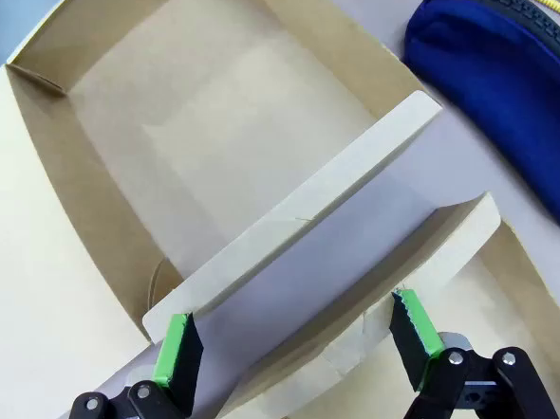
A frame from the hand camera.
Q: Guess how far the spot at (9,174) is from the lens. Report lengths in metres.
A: Approximately 0.167 metres.
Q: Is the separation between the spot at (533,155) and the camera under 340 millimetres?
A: Yes
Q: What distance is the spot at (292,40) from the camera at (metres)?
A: Roughly 0.250 metres.
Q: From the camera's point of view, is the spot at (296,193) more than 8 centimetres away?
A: Yes
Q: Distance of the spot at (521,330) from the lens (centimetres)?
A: About 21.1 centimetres.
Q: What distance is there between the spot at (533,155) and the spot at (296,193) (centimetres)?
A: Roughly 18.5 centimetres in a straight line.
